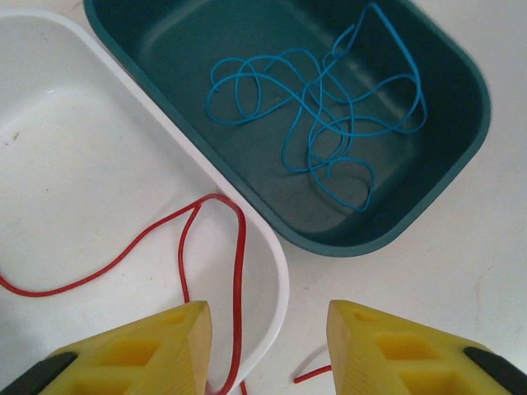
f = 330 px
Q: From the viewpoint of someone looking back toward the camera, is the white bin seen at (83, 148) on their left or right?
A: right
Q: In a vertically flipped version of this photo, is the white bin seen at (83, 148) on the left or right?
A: left
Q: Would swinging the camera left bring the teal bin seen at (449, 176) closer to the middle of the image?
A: no
